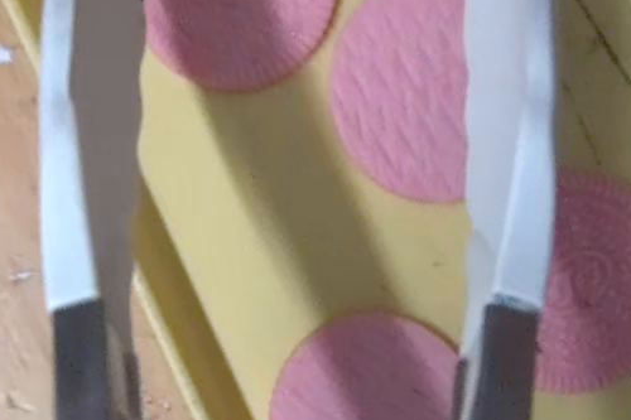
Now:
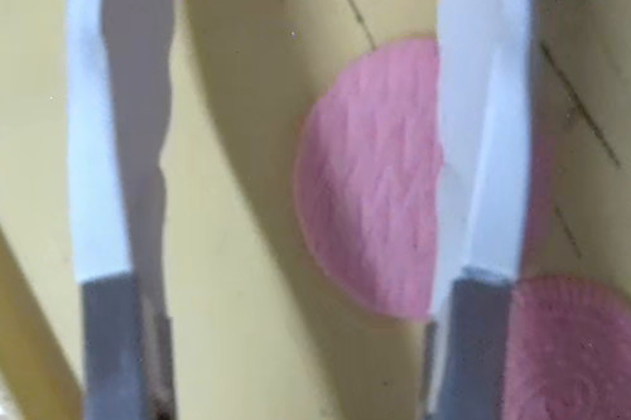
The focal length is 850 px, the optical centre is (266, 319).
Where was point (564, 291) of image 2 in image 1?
[588, 183]
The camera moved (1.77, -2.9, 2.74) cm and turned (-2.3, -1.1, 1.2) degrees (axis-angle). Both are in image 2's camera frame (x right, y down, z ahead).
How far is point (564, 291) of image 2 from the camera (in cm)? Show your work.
Same point in image 1: (588, 183)
Lens distortion: small, but non-square pixels can throw off triangulation
Estimated depth ≈ 14.5 cm
